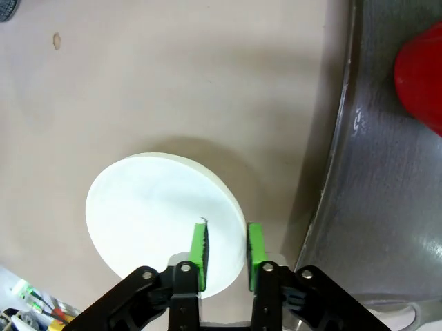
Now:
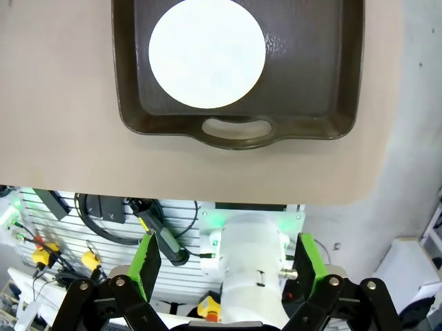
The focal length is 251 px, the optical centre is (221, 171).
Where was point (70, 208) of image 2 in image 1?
hidden
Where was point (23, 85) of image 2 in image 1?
[80, 207]
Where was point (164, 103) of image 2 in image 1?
hidden
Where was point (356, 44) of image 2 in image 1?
out of view
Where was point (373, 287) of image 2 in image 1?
on the gripper
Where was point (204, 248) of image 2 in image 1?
out of view
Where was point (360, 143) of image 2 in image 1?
out of view
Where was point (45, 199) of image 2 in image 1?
hidden
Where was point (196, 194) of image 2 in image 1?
out of view
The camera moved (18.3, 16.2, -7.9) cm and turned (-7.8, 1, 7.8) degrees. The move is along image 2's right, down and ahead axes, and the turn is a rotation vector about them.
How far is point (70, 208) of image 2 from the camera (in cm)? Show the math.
Same point in image 1: hidden, so can't triangulate
Estimated depth ≈ 59.9 cm
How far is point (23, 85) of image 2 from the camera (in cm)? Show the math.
Same point in image 1: (80, 207)
Lens distortion: too large to triangulate
Estimated depth ≈ 29.7 cm
